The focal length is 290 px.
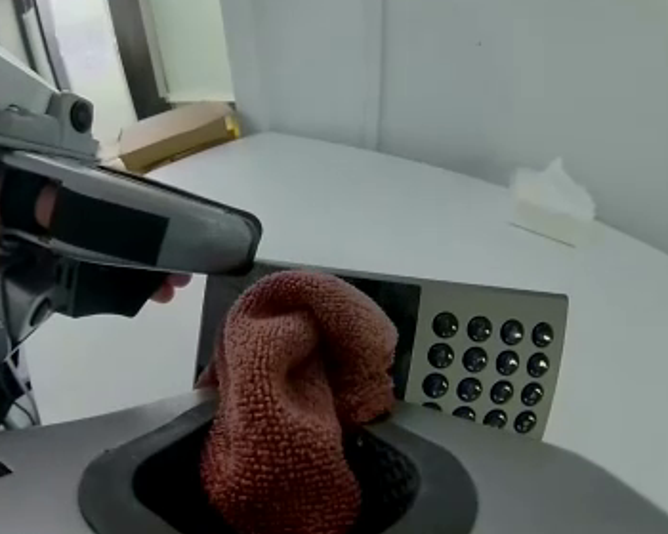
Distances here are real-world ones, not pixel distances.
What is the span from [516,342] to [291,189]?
15.14 inches

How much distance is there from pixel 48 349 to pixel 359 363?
1.067 feet

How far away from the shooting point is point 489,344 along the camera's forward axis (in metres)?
0.113

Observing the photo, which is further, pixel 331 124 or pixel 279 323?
pixel 331 124

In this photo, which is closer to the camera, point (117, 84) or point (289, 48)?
point (289, 48)

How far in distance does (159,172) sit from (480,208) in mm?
592

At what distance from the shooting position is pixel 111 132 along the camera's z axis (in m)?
2.188

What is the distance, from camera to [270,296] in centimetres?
8.7

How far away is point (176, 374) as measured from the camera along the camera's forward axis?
0.208 meters

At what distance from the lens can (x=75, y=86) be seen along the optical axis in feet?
5.608

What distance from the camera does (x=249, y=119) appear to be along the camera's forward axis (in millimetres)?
680

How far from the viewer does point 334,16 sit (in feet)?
1.482

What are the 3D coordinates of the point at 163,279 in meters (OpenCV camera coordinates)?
(-0.096, 0.008, 0.144)

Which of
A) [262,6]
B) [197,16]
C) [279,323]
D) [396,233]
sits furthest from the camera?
[197,16]

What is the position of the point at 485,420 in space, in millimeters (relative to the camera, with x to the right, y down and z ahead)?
(65, 64, 111)

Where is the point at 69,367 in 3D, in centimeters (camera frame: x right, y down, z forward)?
(-24.4, 10.2, 19.7)

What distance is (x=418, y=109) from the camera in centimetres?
50.7

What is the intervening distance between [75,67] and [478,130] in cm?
323.7

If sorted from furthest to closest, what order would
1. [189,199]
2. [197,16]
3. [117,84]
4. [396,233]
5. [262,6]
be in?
[117,84]
[197,16]
[262,6]
[396,233]
[189,199]

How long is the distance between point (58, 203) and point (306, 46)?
629 mm

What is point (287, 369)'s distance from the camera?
77mm

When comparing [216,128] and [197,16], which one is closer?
[216,128]

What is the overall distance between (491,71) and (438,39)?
4.18 inches
